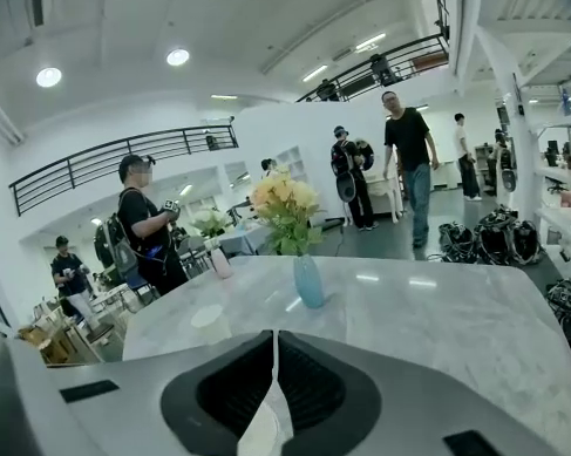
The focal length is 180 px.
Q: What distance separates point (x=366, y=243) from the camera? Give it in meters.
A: 2.413 m
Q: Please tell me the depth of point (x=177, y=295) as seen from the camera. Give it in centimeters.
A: 64.6 cm
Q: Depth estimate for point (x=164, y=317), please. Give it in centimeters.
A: 49.3 cm
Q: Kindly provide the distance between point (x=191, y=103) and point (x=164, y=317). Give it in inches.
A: 228.6 in
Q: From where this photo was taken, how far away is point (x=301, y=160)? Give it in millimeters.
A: 3756 mm
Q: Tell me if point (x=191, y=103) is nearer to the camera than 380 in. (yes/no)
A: yes
